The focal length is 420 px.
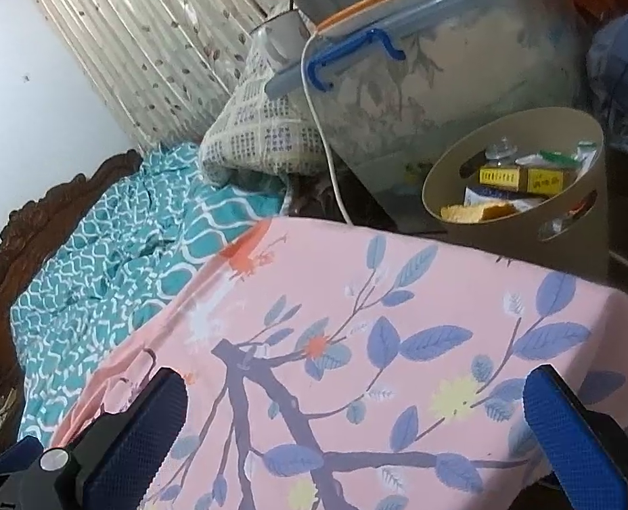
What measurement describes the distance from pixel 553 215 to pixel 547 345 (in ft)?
0.546

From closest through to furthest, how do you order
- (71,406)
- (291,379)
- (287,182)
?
(291,379)
(71,406)
(287,182)

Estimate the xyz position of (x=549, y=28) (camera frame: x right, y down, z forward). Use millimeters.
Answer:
(318, -319, 450)

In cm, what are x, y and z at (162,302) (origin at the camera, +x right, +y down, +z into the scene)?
(-29.6, 8.9, 77.2)

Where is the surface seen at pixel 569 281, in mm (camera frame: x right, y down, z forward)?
(163, 16, 232)

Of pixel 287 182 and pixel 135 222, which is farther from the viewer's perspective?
pixel 135 222

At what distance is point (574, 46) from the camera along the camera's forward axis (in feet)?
1.709

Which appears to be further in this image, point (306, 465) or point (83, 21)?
point (83, 21)

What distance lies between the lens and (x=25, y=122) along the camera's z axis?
2.022 m

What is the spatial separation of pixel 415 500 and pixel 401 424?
55 mm

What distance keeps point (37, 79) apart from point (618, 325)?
2.926 metres

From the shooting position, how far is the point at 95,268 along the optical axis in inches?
69.71

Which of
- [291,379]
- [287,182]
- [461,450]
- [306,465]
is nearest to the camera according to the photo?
[461,450]

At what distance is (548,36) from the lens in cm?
44.3

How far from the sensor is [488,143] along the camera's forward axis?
49.4 centimetres

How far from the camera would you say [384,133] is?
621 mm

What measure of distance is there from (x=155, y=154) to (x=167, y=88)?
23.71 inches

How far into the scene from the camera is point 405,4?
43.6 centimetres

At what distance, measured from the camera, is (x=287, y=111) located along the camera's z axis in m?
0.764

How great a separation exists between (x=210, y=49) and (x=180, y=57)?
189 millimetres

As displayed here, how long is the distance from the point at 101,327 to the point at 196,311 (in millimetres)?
588

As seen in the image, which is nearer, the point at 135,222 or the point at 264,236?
the point at 264,236

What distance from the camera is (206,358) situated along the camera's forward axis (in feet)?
1.571
